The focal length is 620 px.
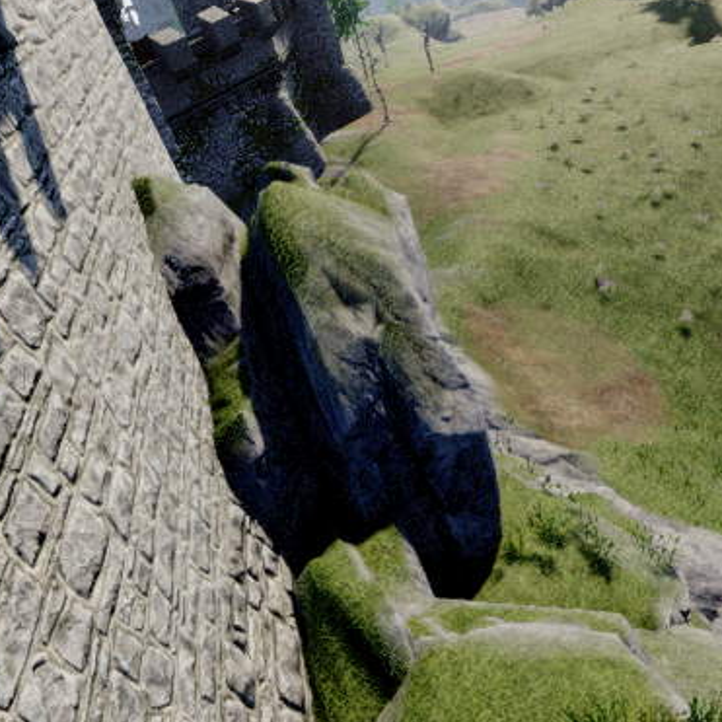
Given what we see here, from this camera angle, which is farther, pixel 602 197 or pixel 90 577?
pixel 602 197

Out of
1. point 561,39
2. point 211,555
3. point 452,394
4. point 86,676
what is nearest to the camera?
point 86,676

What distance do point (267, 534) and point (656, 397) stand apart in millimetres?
18042

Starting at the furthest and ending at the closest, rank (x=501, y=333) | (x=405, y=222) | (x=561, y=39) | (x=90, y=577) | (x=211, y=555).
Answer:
(x=561, y=39) → (x=501, y=333) → (x=405, y=222) → (x=211, y=555) → (x=90, y=577)

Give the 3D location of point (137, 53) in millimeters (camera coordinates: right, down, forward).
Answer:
(-11734, -15886, 33733)

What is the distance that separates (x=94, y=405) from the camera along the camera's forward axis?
20.4 feet

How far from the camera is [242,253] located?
1252 cm

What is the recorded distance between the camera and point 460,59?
6257cm

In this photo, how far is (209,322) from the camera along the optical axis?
11124mm

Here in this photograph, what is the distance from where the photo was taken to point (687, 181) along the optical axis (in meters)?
33.0

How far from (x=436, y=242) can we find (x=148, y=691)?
2688cm

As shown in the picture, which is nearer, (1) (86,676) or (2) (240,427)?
(1) (86,676)

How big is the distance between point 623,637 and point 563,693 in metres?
2.51

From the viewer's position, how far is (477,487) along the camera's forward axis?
11.5 meters

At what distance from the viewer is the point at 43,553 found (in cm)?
446

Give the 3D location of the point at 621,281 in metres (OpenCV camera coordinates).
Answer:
(11.29, -3.33, 27.65)

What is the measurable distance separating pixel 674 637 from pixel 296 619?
635 cm

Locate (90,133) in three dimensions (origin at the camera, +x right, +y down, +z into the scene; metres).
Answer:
(-4.15, -3.44, 9.77)

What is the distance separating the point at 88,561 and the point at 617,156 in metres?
37.2

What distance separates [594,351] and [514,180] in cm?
1260

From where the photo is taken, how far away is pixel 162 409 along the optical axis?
26.7 feet

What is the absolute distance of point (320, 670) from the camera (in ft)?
26.8

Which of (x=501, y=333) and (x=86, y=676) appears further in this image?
(x=501, y=333)
